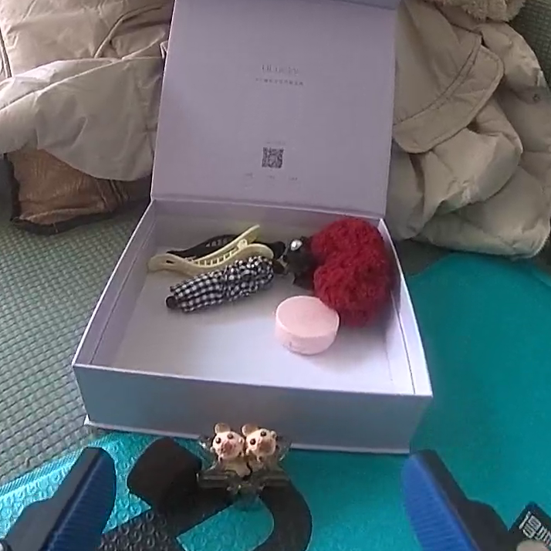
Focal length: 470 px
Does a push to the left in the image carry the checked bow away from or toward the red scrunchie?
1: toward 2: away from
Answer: 2
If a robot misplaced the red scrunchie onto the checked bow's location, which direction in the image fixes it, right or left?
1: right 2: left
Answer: 1
